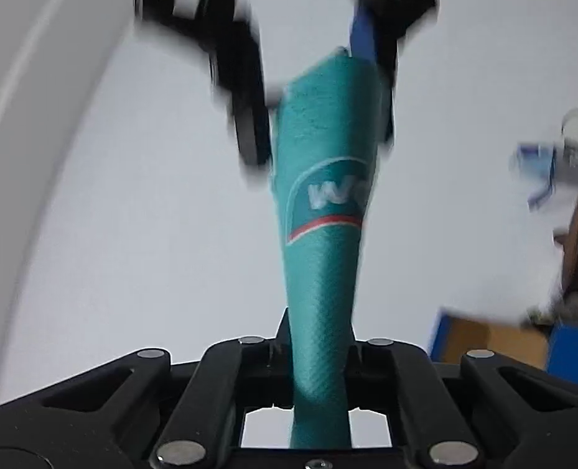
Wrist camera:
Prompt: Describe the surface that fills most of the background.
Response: It is a plain, smooth, pale grey-white surface.

Prompt: The spot at pixel x=289, y=241 is it farther from camera than the spot at pixel x=292, y=35? Yes or no?
Response: No

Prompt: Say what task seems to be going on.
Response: A gripper seems to be holding up or moving a long piece of teal material with printing on it.

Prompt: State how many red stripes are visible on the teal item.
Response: One red stripe

Prompt: Quick check: how far is the rolled teal shopping bag at x=324, y=233 from the spot at pixel x=109, y=155 in centimeters?
Response: 133.9 cm

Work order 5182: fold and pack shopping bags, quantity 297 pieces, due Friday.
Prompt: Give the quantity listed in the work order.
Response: 297 pieces

